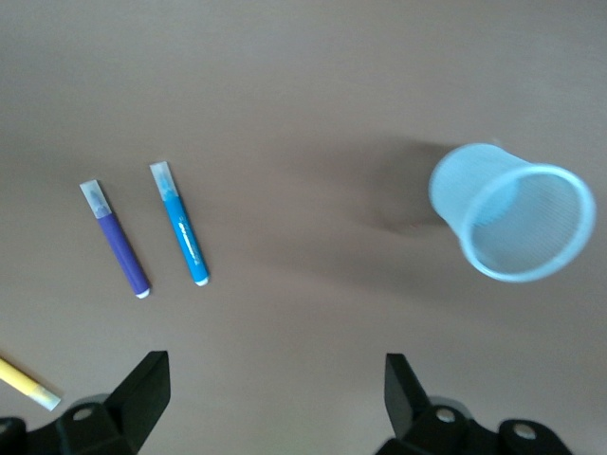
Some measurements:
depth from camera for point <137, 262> Point <137, 262> sits about 39.0 centimetres away.
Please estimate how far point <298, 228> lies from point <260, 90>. About 13.5 centimetres.
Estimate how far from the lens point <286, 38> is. Point <286, 38> sits about 30.2 centimetres away.
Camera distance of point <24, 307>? Its depth is about 42.0 centimetres.
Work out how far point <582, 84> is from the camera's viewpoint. Approximately 30.9 centimetres.
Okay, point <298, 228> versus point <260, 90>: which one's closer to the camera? Point <260, 90> is nearer.
